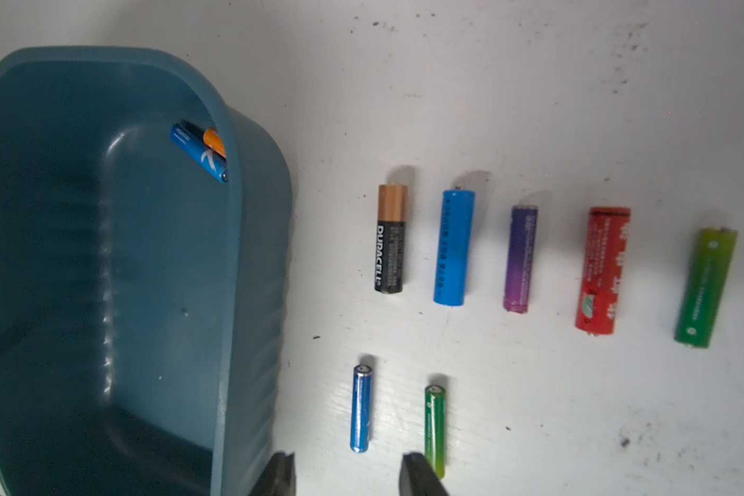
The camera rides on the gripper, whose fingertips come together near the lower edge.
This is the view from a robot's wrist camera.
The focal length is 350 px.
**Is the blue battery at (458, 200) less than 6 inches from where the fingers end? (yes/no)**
yes

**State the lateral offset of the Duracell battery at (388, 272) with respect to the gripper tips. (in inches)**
0.9 inches to the right

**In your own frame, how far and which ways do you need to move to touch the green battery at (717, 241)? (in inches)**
5.4 inches to the right, then 1.6 inches up, then 2.3 inches forward

